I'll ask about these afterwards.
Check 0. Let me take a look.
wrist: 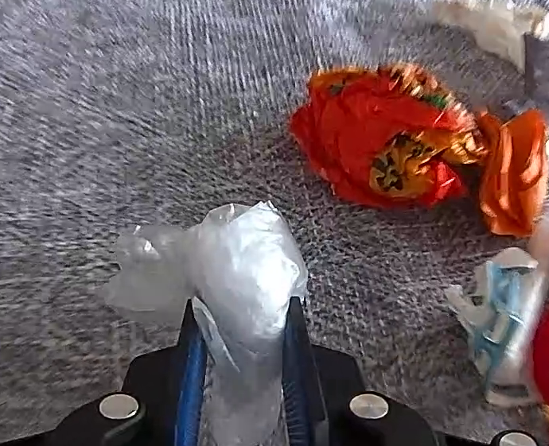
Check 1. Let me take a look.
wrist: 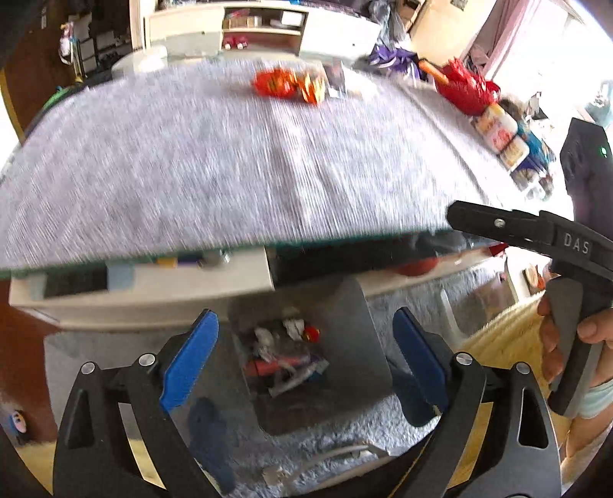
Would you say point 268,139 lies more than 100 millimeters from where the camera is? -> Yes.
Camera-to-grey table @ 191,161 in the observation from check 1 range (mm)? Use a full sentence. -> The range from the camera to the grey table @ 191,161 in the observation from check 1 is 190 millimeters.
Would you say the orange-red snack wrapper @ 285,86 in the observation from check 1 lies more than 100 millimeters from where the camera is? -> Yes.
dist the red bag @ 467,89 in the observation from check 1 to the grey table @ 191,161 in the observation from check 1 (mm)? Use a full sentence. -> The distance separating the red bag @ 467,89 in the observation from check 1 and the grey table @ 191,161 in the observation from check 1 is roughly 641 millimeters.
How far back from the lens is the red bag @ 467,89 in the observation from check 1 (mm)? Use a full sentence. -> The camera is separated from the red bag @ 467,89 in the observation from check 1 by 395 millimeters.
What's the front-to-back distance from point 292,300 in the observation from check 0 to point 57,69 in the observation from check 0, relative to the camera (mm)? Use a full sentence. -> Behind point 292,300 in the observation from check 0, at a greater camera distance, sits point 57,69 in the observation from check 0, by 79 millimeters.
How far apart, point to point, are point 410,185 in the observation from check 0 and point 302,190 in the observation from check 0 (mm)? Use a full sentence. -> Point 302,190 in the observation from check 0 lies at a distance from point 410,185 in the observation from check 0 of about 42 millimeters.
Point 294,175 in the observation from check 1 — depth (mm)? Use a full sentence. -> Point 294,175 in the observation from check 1 lies at roughly 204 millimeters from the camera.
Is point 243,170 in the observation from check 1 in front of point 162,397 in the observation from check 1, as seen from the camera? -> No.
